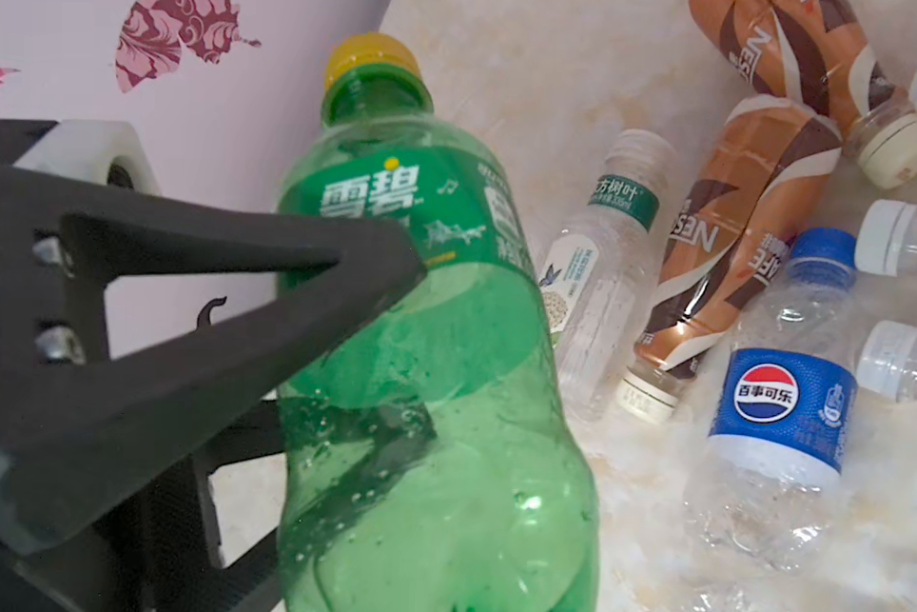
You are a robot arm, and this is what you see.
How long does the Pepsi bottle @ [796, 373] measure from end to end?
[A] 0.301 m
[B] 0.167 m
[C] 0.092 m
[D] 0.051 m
B
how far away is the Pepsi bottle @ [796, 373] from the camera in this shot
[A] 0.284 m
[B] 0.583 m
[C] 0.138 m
A
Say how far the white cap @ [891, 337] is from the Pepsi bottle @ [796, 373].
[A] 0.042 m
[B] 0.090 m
A
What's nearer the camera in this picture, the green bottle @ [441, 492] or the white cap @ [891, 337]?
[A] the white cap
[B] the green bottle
B
